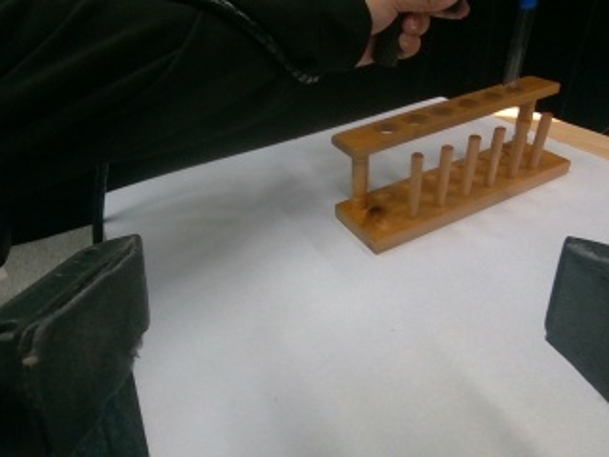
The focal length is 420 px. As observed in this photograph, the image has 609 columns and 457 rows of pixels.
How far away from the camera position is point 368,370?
25.9 centimetres

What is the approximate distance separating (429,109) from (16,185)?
323 mm

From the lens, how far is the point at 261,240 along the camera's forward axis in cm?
37.6

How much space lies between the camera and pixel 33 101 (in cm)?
21.9

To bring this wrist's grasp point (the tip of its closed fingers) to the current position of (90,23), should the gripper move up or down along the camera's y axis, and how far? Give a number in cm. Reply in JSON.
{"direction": "up", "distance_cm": 11.8}

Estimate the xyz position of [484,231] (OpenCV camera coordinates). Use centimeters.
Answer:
(15.7, 0.2, 36.0)

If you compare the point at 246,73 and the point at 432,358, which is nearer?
the point at 432,358

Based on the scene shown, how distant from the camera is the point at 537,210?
37.9cm

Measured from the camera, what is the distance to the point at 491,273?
318 mm

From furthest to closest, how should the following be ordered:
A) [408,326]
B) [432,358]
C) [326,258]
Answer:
[326,258]
[408,326]
[432,358]

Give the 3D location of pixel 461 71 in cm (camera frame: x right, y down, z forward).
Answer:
(56.9, -56.9, 149.4)

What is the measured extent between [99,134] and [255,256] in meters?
0.160

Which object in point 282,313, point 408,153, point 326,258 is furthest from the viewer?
point 408,153

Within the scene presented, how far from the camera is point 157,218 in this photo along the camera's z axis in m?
0.425

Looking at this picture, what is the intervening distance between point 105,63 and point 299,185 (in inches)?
9.83

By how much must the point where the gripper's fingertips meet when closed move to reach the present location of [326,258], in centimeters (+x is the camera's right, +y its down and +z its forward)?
(1.0, 1.9, 23.8)

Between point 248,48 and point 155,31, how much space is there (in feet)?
0.207

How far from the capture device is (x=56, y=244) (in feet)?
5.061

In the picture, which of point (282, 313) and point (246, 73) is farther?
point (282, 313)

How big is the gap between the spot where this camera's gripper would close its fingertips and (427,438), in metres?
0.163

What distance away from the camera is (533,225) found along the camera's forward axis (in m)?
0.361

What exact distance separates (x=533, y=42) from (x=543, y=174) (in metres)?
1.264

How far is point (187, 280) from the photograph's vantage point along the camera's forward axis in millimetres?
343

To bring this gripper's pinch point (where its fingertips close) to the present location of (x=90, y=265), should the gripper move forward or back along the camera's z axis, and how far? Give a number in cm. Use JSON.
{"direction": "back", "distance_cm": 3.9}

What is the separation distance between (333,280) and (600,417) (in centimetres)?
18.3

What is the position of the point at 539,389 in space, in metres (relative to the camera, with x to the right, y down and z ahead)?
(0.136, 0.093, 0.239)
